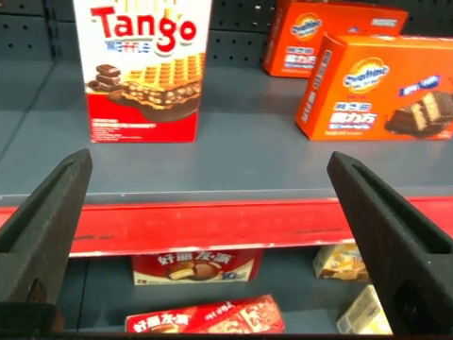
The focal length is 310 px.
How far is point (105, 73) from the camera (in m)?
0.27
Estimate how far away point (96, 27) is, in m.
0.25
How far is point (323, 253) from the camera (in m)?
0.71
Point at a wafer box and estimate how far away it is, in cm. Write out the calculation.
Location: (141, 70)
Edge pixels: (83, 71), (203, 71)
Apparent size = 203 - 83 = 120 px
Real size: about 10.6 cm
Depth = focal length * real size / apparent size = 310 * 10.6 / 120 = 27.4 cm
